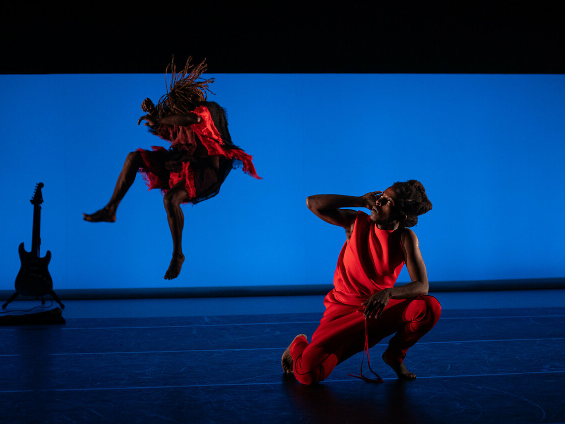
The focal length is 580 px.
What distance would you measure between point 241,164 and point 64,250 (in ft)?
12.1

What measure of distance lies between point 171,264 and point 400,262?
3.44 ft

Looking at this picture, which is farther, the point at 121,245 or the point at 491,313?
the point at 121,245

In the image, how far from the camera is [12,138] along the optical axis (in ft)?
19.2

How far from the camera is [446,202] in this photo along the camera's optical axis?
598 centimetres

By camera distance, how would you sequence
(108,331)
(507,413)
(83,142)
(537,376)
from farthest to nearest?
(83,142), (108,331), (537,376), (507,413)

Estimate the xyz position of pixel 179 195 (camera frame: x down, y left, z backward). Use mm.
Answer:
(-72, 455, -2565)

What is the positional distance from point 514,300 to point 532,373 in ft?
9.00

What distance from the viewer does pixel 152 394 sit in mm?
2569

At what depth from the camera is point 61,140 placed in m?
5.86

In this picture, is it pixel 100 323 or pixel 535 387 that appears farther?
pixel 100 323

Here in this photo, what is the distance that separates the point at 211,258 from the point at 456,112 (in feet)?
9.74

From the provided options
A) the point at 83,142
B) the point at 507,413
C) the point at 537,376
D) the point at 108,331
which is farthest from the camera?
the point at 83,142

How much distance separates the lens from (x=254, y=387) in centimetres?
266

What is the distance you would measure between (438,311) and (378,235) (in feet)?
1.41

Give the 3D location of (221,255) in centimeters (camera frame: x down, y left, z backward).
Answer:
(44, 63, -594)

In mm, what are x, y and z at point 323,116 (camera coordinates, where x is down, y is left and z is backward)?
(-990, -427, -5968)

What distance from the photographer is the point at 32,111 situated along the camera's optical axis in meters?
5.88

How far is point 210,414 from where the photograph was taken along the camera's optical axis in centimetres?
228

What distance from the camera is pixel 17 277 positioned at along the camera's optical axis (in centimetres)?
493

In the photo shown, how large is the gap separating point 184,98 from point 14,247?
420 centimetres

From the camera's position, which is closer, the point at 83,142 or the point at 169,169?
the point at 169,169

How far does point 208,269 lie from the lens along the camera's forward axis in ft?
19.6
